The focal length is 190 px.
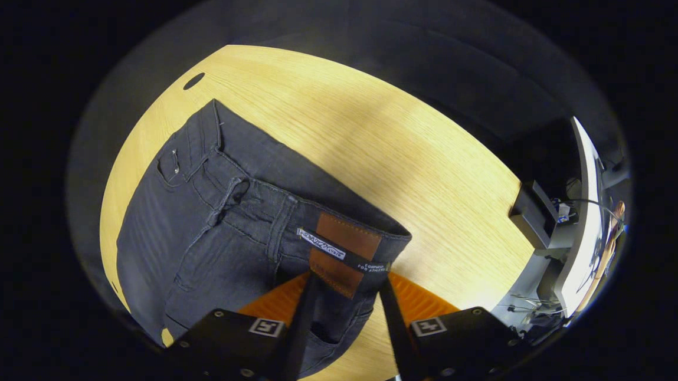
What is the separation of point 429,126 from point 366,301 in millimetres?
203

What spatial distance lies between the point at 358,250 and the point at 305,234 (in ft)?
0.153

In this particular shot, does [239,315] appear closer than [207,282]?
Yes

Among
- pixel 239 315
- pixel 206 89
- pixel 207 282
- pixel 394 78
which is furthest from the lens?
pixel 394 78

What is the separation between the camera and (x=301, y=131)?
0.614 feet

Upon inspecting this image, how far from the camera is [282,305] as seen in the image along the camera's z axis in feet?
0.284

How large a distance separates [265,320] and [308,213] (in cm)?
9.8

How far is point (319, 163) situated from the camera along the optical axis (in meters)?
0.176

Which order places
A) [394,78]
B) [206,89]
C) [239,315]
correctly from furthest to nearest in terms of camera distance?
[394,78], [206,89], [239,315]

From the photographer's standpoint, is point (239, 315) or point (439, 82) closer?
point (239, 315)

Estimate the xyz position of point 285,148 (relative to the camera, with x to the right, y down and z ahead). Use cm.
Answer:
(-5.4, -4.8, 18.2)

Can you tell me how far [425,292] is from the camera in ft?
0.317

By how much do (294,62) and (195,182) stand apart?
0.243m

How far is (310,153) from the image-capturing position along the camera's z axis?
0.180m

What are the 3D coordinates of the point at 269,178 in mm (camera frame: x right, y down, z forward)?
(-66, -13, 172)

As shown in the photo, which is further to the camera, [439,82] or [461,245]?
[439,82]

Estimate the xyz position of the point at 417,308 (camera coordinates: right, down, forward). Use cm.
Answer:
(4.3, 7.3, 7.9)

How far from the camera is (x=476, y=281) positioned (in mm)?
136

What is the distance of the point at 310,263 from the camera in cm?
14.2

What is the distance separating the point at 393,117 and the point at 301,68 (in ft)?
0.533

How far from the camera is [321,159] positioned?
0.582 feet

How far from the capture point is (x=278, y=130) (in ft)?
0.622

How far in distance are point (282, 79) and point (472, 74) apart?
0.601m
